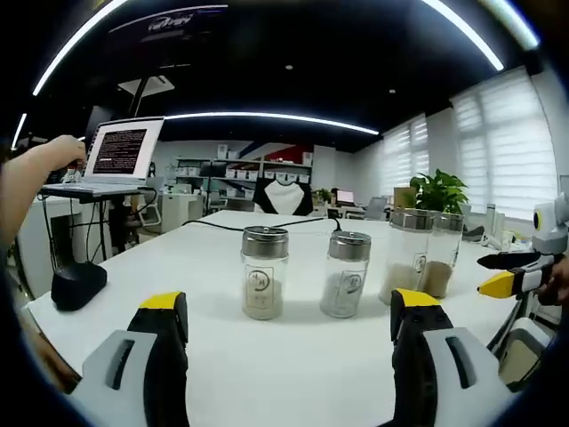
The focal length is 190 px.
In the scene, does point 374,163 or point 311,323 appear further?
point 374,163

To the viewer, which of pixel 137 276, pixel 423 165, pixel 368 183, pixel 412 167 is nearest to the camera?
pixel 137 276

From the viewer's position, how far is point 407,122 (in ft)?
9.664

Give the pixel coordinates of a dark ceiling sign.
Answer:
(169,21)

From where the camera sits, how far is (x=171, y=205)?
2811 mm

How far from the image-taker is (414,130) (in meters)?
2.767

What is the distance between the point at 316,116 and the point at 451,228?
13.320 ft

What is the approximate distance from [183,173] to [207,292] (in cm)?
564.4

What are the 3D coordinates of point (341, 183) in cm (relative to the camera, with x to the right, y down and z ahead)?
(150.9, -82.4, 535.4)

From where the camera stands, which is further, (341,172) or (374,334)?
(341,172)

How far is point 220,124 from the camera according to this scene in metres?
4.470

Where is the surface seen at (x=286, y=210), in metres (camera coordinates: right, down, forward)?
(-0.030, -0.010, 1.406)

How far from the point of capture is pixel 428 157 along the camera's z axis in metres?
2.392

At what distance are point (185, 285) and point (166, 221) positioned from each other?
332.9cm

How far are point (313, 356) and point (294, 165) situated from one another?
17.129 ft

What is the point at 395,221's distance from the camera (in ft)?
0.673

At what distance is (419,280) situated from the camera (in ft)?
0.584

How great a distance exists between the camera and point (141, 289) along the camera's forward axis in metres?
0.158

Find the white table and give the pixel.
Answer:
(293, 374)
